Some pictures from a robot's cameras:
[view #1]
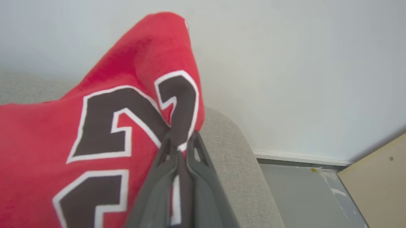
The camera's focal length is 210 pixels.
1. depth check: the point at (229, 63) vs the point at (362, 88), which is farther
the point at (362, 88)
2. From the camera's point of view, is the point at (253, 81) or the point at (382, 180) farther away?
the point at (382, 180)
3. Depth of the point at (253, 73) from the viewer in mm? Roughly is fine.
about 453 mm
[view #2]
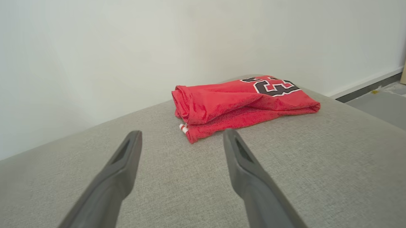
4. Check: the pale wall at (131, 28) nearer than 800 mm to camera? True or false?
true
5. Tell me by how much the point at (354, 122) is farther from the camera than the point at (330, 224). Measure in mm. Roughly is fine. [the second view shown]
about 111 mm
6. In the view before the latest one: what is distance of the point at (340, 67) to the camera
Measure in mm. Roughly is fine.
about 496 mm
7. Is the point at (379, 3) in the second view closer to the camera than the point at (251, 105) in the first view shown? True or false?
false
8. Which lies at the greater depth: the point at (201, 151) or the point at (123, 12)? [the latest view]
the point at (123, 12)
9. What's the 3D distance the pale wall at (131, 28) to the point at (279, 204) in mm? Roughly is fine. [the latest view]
about 580 mm
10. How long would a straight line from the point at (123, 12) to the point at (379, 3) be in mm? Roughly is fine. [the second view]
about 870 mm
